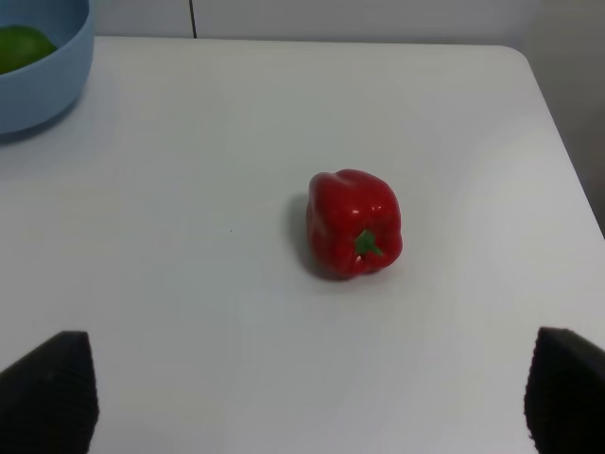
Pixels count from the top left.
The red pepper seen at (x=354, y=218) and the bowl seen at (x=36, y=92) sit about 29.1 cm from each other.
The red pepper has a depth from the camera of 41.9 cm.
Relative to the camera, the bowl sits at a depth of 48.5 cm.
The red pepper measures 7.2 cm across.
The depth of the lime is 51.8 cm.
